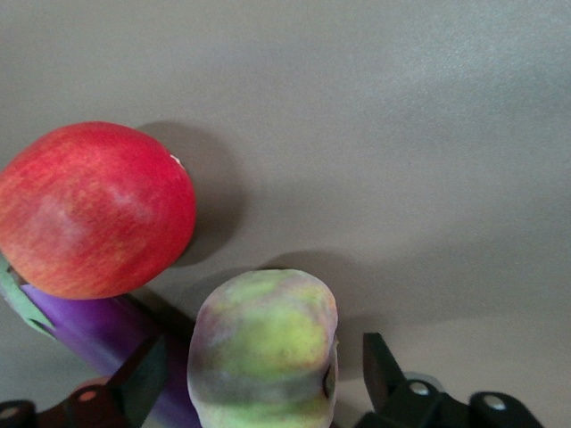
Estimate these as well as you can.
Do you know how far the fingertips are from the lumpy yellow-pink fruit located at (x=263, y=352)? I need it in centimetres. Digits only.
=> 4
